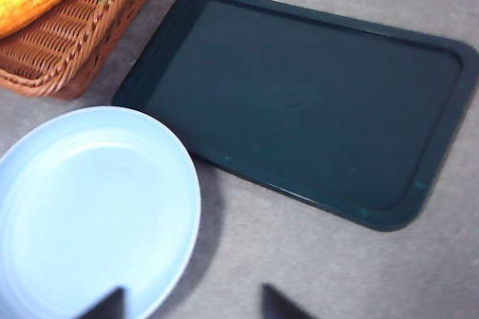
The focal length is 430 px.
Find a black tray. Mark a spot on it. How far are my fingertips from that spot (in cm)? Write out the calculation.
Where the fingertips would meet: at (195, 297), depth ≈ 12.3 cm
Black tray: at (331, 110), depth ≈ 33.2 cm
Forward = object depth − fingertip depth = 33.2 − 12.3 = 20.9 cm
Right of the fingertips ≈ 10.7 cm
Down from the fingertips ≈ -9.5 cm
Total distance = √(forward² + right² + down²) = √(20.9² + 10.7² + (-9.5)²) = 25.3 cm
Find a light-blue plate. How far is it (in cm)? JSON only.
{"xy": [87, 208], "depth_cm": 36.8}
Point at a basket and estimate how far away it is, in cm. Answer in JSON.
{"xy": [61, 65], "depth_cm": 35.3}
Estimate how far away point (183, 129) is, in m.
0.367
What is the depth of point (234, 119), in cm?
35.5
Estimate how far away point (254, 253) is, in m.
0.311
